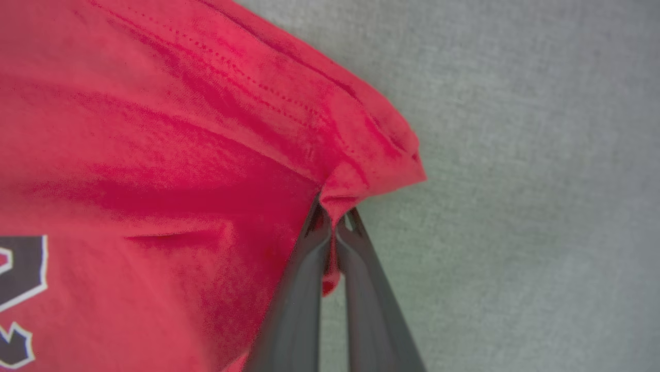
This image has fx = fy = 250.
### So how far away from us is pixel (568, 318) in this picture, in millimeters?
146 mm.

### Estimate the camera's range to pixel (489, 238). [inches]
4.9 in.

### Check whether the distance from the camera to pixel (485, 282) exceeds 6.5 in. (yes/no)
No.

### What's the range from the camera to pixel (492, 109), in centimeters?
10.8 cm.

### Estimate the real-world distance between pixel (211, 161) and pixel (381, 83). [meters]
0.075 m.

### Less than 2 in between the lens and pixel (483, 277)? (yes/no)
No.

